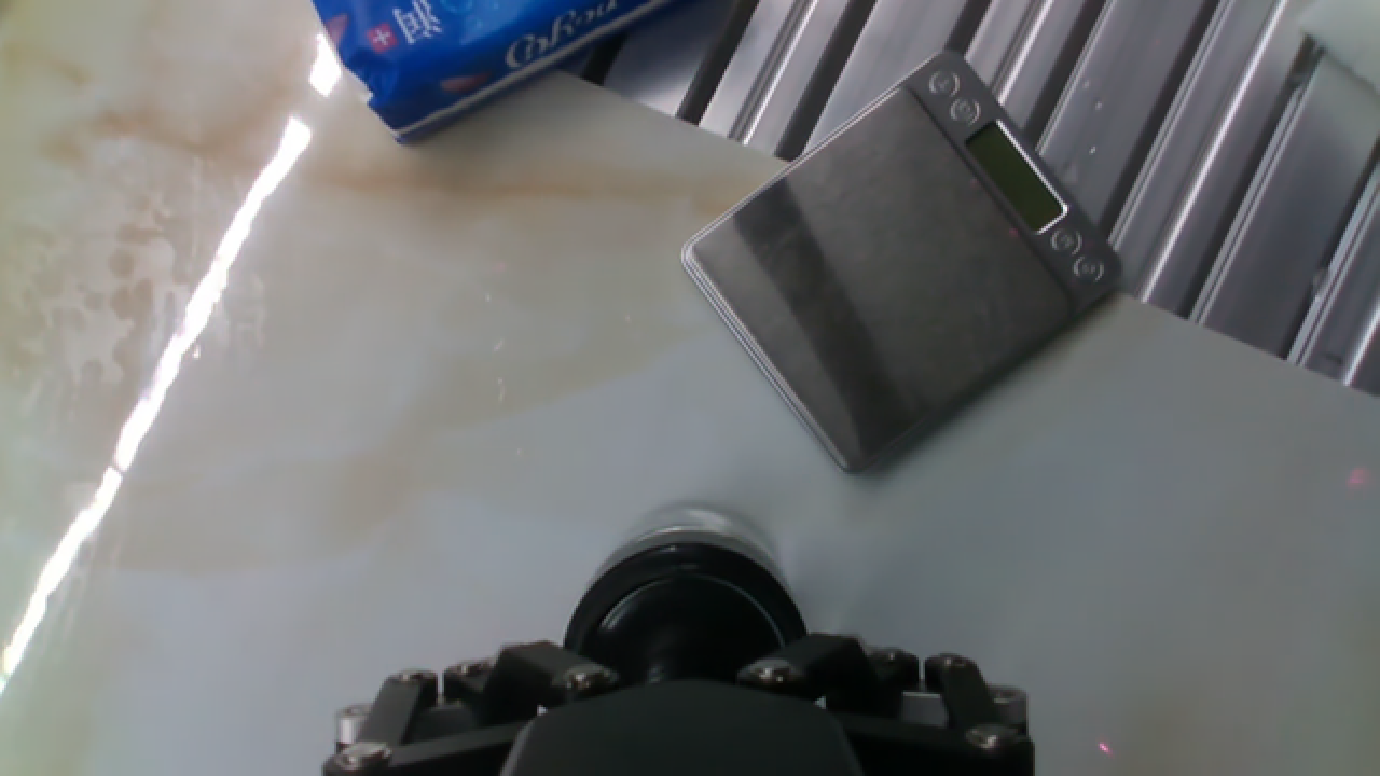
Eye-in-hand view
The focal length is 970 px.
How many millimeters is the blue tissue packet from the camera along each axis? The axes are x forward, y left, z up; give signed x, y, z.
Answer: (334, 72, 113)
